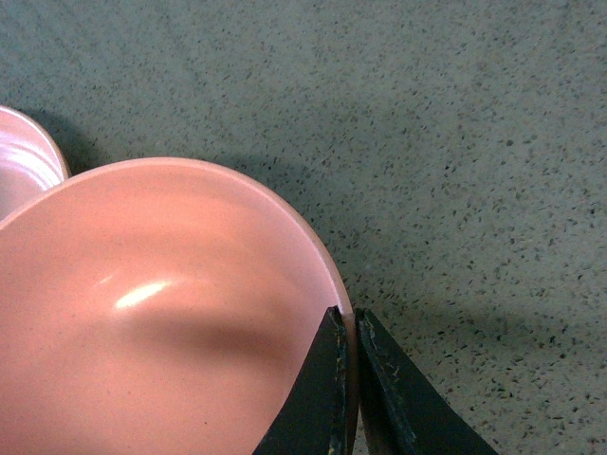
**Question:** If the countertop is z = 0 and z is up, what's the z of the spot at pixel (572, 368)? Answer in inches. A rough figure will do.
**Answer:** 0 inches

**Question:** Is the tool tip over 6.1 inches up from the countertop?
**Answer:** no

